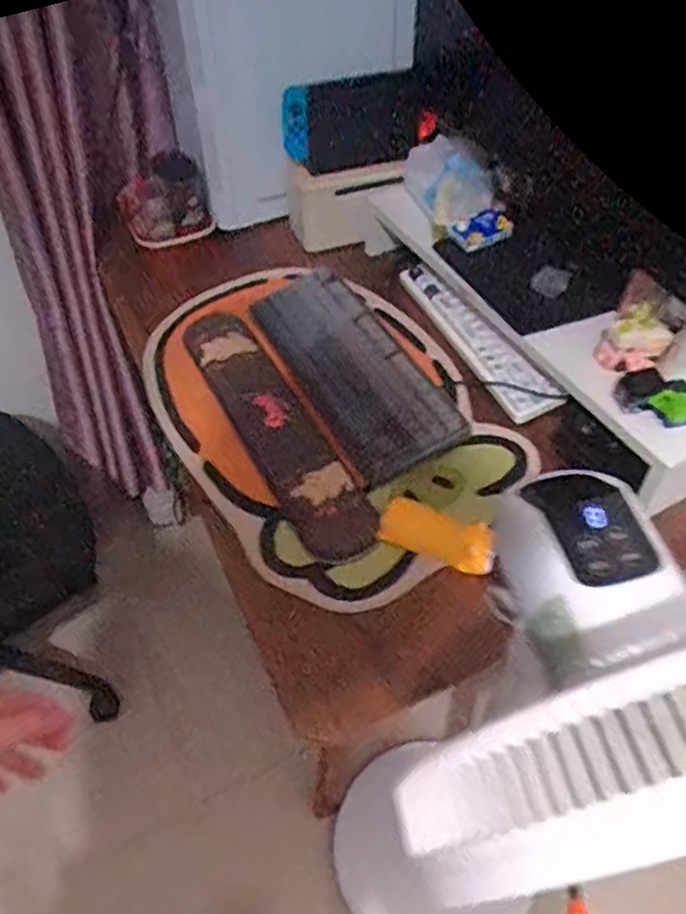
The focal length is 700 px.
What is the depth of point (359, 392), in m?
0.88
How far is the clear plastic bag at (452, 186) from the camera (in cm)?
95.5
